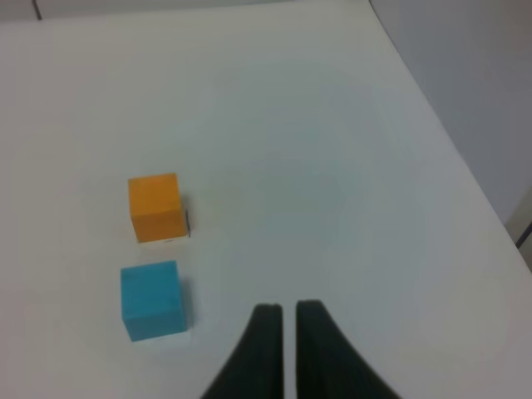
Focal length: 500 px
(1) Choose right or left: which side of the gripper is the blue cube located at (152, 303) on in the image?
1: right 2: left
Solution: 2
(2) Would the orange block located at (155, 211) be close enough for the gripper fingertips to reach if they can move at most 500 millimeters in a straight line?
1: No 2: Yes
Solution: 2
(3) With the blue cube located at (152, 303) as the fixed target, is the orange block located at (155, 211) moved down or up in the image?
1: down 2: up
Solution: 1
